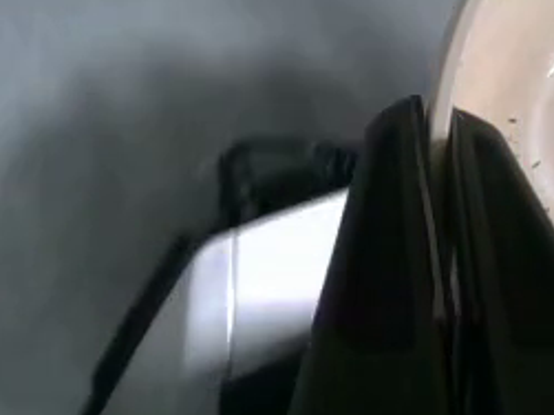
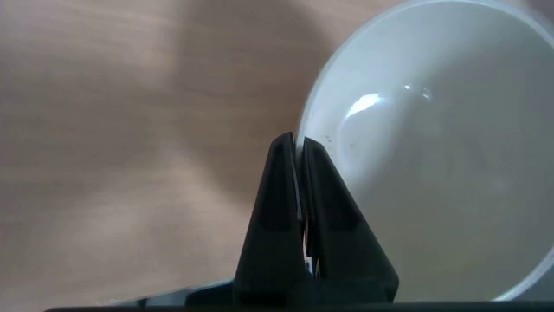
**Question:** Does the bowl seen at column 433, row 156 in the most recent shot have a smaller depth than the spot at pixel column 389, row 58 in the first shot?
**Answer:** Yep

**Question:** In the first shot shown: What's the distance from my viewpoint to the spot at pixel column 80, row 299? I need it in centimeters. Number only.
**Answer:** 71.3

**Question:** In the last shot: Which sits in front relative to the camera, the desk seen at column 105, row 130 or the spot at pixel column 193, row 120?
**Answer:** desk seen at column 105, row 130

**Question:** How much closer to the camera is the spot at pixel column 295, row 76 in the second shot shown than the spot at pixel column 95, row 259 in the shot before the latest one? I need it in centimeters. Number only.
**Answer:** 50.2

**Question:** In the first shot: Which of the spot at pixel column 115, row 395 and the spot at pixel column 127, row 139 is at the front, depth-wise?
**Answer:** spot at pixel column 115, row 395

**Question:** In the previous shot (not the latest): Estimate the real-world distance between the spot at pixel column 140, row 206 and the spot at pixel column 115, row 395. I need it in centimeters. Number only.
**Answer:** 25.3

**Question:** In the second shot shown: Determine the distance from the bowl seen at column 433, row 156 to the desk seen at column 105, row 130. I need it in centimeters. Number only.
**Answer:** 19.4

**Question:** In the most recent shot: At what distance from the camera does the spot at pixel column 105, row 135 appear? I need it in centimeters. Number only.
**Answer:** 14.1

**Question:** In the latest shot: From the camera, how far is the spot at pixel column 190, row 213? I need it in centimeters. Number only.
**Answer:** 15.3

